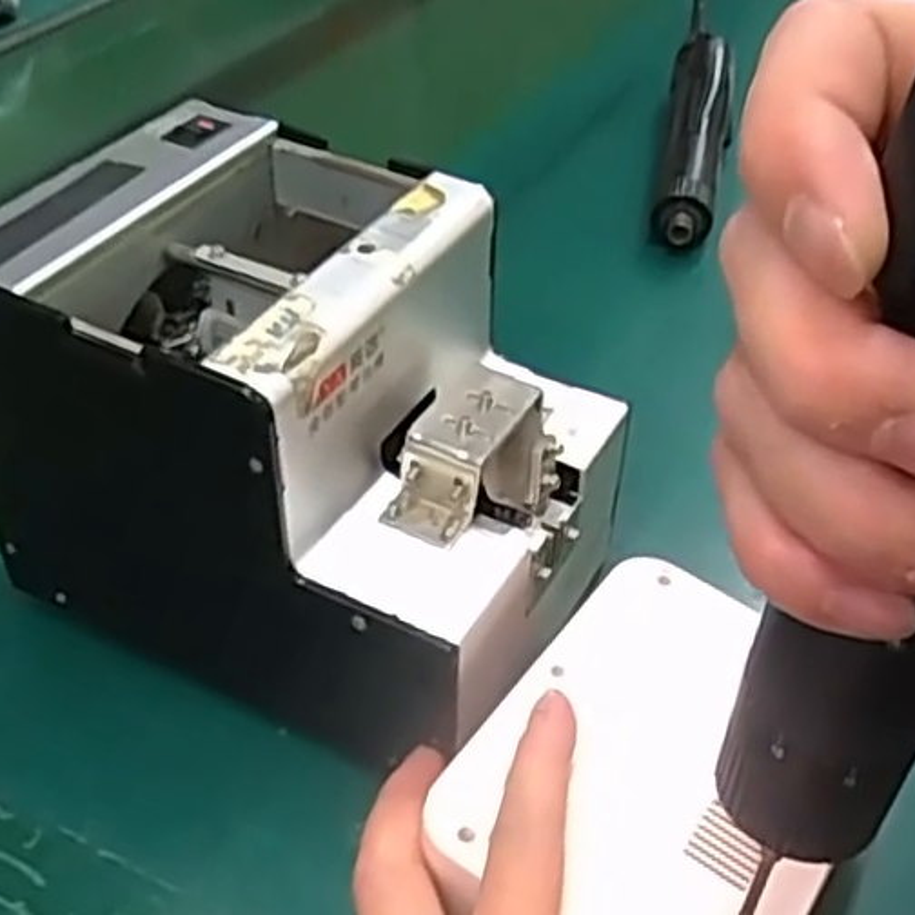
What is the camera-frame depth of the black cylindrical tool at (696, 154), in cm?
68.7
